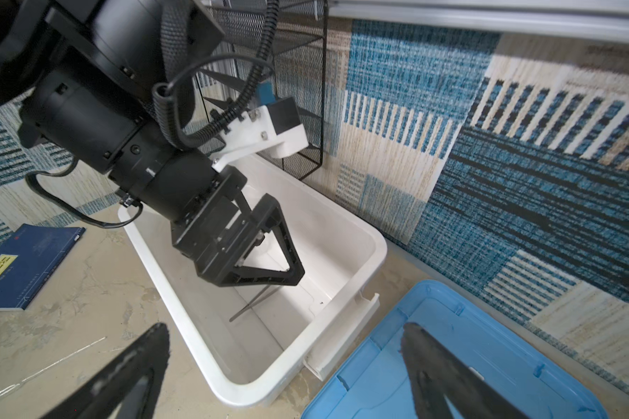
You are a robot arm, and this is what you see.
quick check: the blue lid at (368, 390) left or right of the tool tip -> Right.
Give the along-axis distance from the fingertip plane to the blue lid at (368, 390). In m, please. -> 0.120 m.
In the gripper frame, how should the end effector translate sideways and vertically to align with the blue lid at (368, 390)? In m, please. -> Right: 0.115 m, down: 0.270 m.
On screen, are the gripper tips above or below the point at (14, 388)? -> Above.
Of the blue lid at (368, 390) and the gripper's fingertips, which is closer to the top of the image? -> The gripper's fingertips.
